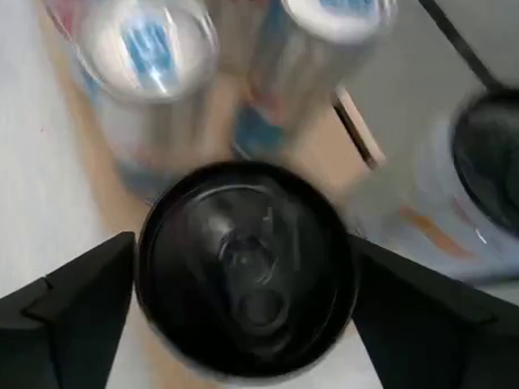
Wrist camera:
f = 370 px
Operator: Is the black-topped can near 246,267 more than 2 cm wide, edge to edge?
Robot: Yes.
